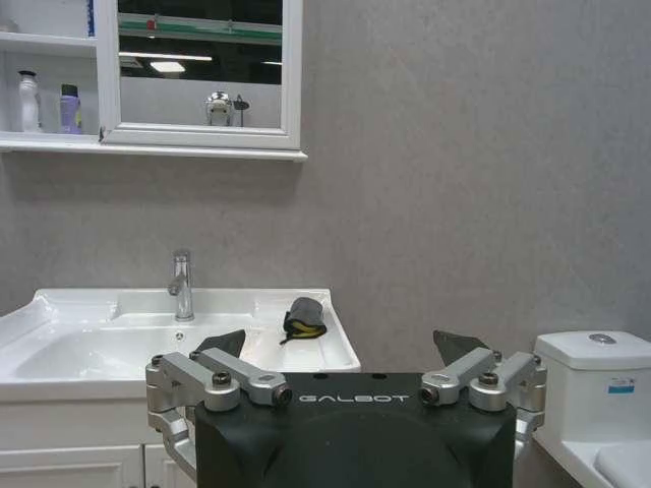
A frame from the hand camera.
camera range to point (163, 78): 0.957 m
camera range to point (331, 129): 1.105 m
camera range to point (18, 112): 1.009 m
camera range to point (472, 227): 1.197 m
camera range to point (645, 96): 1.181 m
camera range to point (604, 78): 1.164 m
